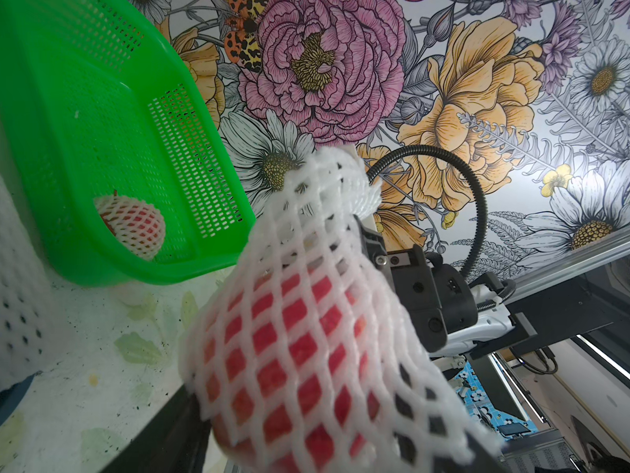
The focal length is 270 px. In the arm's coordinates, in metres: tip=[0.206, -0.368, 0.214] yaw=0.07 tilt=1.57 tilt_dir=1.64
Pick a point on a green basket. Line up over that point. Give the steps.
Green basket: pixel (108, 123)
Where the gripper would land: below the image
Error right in the image ≈ -0.173 m
Error up in the image ≈ 0.317 m
Image right, in the arm's axes = (cos(yaw), sin(yaw)) = (cos(0.07), sin(0.07)) = (0.998, 0.070)
Image up, in the arm's axes = (-sin(yaw), cos(yaw)) = (-0.070, 0.998)
Move = error right × image right + error up × image up = -0.173 × (0.998, 0.070) + 0.317 × (-0.070, 0.998) = (-0.195, 0.304) m
Target = tip + move = (0.206, -0.368) + (-0.195, 0.304) = (0.011, -0.064) m
Length of the move = √((-0.195)² + 0.304²) = 0.361 m
Lined up already (within 0.02 m)? 0.361 ≥ 0.02, so no
